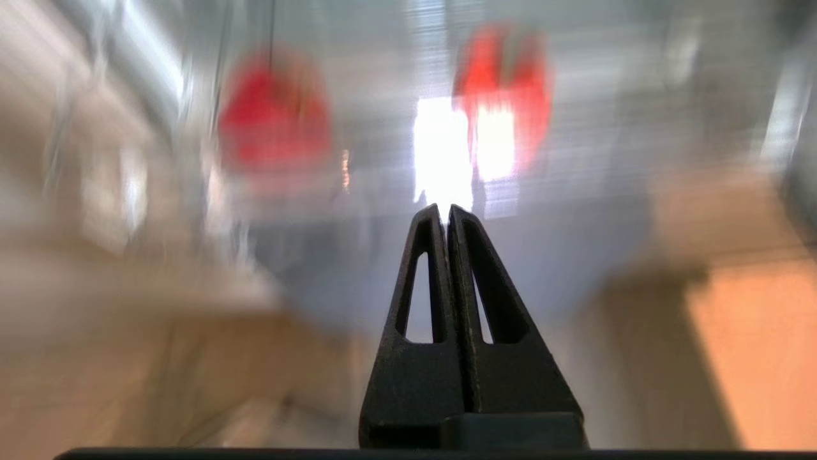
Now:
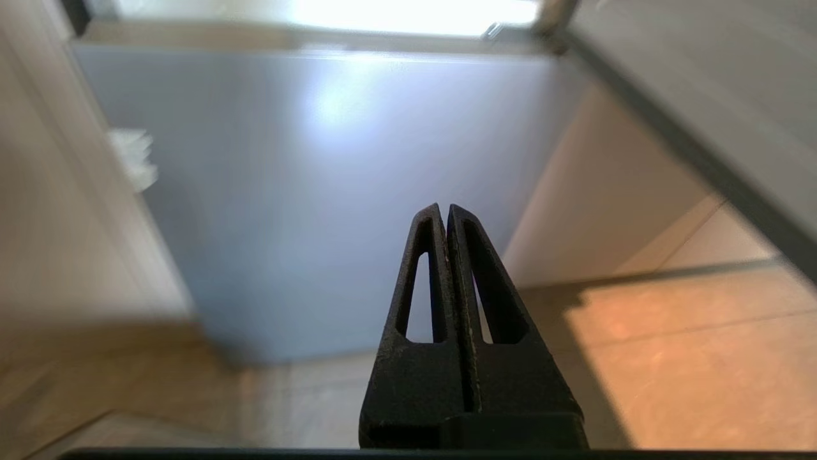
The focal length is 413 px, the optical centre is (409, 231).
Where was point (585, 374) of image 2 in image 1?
[694, 365]
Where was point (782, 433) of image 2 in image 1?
out of view
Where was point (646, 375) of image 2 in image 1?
[771, 369]
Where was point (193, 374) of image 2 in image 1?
[305, 349]
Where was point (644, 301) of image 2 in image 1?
[781, 280]
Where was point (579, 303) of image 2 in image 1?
[695, 281]
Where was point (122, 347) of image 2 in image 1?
[246, 323]
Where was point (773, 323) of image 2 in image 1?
out of view
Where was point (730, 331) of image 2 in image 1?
out of view
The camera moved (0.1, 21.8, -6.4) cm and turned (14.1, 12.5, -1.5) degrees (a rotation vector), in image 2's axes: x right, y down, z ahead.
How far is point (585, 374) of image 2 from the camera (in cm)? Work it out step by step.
Same point in image 1: (694, 365)
Lens distortion: small
Without the rotation = (694, 365) rotated by (-14.1, -12.5, 1.5) degrees = (595, 471)
Parallax in y = 471 − 374 = 97 px
Pixels from centre = 471 − 231 = 240 px
Depth = (focal length × move down − pixels from centre × move ahead) ÷ parallax = (413 × 21.8 − 240 × (-6.4)) ÷ 97 = (9003.4 − (-1536)) ÷ 97 = 10539.4 ÷ 97 = 108.7 cm
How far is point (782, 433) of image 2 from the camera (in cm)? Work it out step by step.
Same point in image 1: out of view, so can't triangulate
Estimated depth ≈ 103.3 cm
